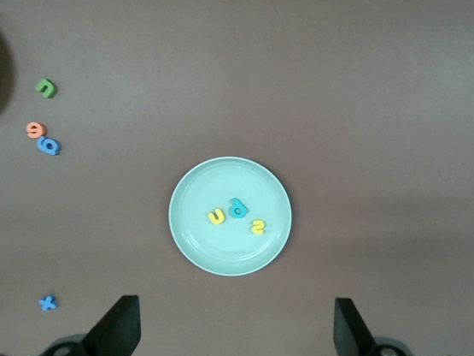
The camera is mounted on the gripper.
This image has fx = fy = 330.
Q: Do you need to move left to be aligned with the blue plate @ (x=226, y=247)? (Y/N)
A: Y.
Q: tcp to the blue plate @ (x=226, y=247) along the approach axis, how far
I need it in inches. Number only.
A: 15.4
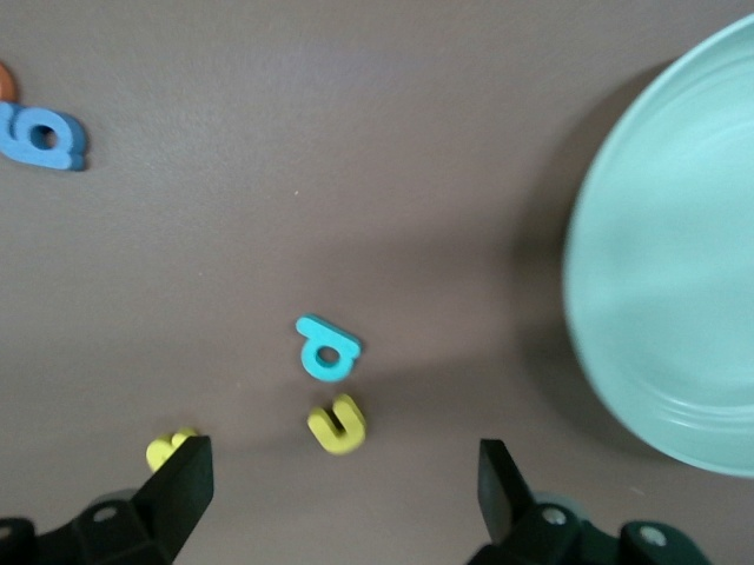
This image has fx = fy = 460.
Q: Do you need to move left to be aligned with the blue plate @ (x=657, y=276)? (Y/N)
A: N.
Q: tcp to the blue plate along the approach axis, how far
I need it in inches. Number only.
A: 1.8
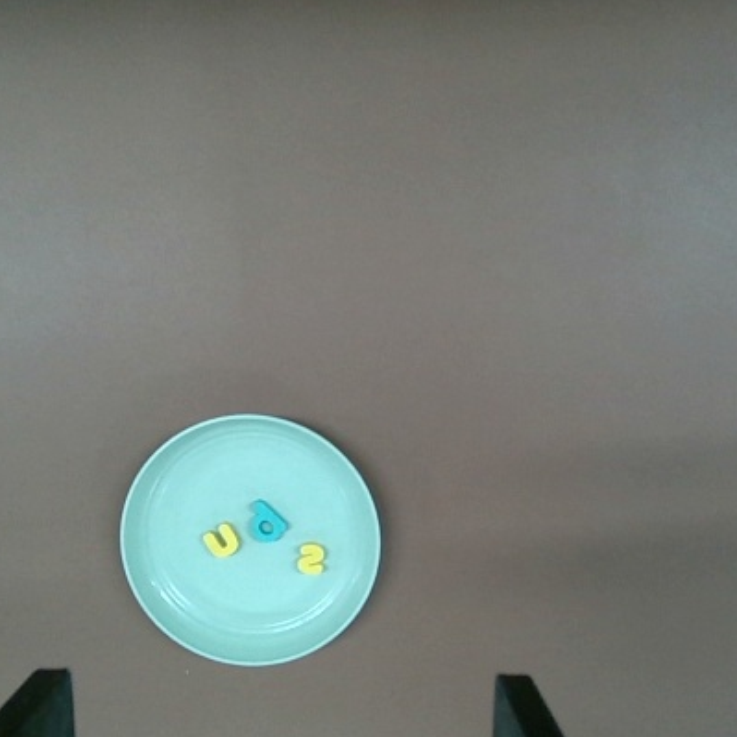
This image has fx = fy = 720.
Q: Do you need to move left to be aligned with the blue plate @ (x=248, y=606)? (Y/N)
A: Y.
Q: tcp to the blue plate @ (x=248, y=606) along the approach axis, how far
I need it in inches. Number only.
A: 15.7
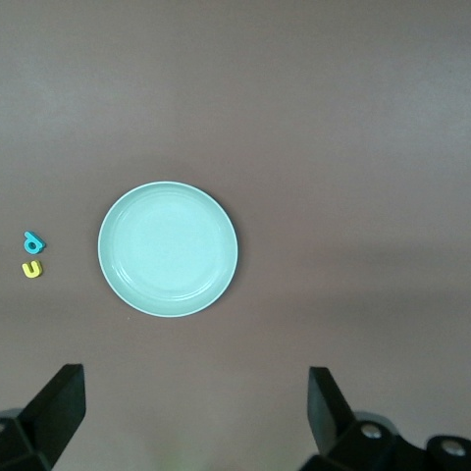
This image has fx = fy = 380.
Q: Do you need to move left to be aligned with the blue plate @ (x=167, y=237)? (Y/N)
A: Y.
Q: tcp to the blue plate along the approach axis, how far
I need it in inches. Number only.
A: 15.6
